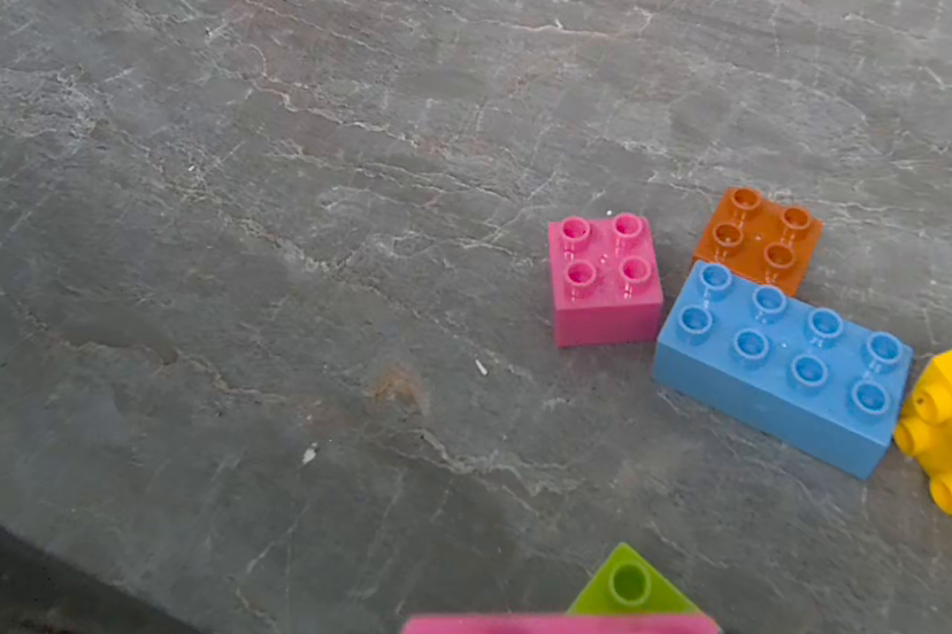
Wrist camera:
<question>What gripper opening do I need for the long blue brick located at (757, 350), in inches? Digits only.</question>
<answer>1.4</answer>
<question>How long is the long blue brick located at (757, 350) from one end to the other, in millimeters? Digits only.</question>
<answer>62</answer>
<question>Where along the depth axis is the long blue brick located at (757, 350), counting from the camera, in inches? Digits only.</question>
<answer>8.3</answer>
